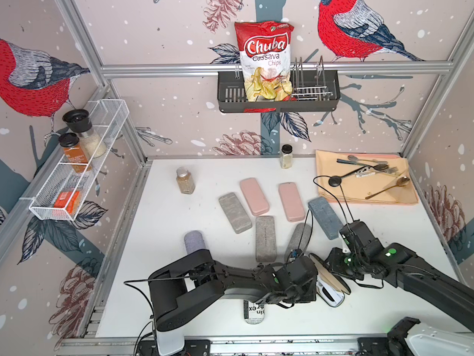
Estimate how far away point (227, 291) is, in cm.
50.1
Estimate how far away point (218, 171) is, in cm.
119.1
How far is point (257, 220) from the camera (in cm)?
99.1
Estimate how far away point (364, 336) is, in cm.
77.0
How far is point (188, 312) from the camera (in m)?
0.452
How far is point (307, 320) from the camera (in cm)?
80.3
